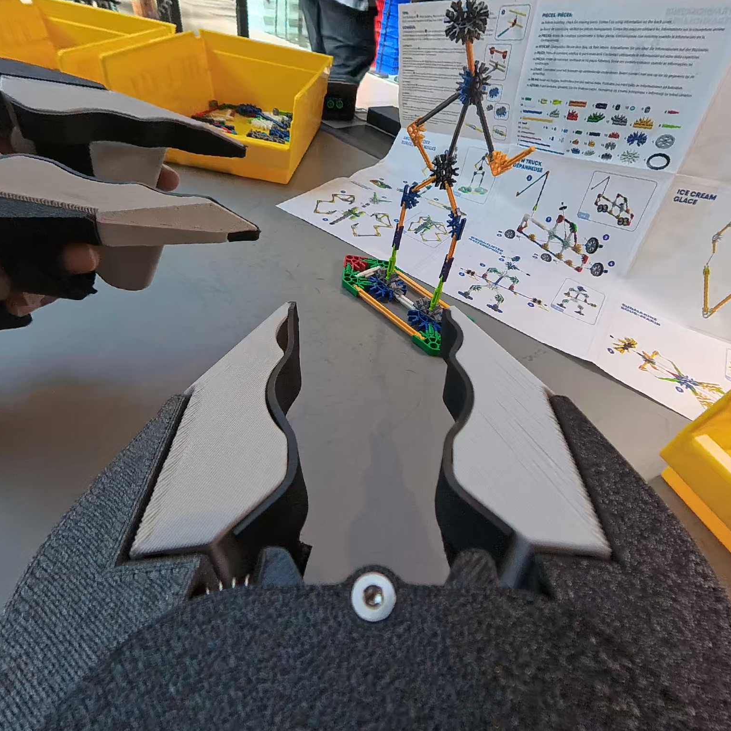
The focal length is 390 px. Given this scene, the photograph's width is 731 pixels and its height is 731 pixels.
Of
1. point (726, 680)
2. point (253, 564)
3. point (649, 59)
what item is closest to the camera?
point (726, 680)

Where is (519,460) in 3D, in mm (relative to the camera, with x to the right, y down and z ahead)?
(31, 19, 77)

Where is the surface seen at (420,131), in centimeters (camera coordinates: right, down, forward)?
(4.0, -16.7, 26.7)

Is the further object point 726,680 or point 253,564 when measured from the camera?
point 253,564

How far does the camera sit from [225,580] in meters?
0.067

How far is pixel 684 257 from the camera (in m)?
0.395

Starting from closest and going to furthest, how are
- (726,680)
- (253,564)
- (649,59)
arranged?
(726,680), (253,564), (649,59)

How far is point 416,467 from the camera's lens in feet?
0.805

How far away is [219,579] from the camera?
0.065 metres

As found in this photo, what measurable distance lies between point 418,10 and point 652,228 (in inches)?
15.53

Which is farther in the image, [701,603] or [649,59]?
[649,59]

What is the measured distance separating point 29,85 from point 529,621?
262mm

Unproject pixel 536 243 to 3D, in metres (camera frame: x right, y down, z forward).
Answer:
(0.218, -0.155, 0.478)

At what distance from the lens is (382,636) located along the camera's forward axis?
0.051m

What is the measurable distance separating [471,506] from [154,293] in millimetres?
325

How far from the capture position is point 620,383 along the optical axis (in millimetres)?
328

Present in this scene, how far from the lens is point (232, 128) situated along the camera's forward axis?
0.579 metres

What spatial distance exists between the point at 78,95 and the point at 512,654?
0.257 meters

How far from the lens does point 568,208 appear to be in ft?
1.488

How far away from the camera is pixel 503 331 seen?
1.162 ft

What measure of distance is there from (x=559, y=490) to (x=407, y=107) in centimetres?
62.8

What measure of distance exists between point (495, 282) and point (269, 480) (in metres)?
0.388
